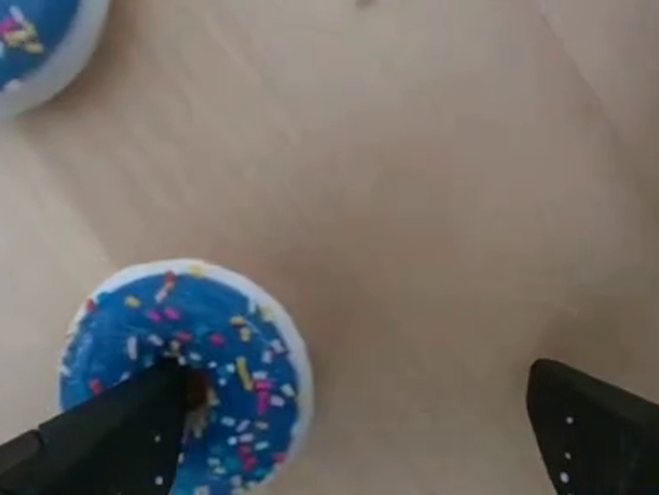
**The small blue donut at pixel (x=246, y=393), left of the hand or right of it?**
left

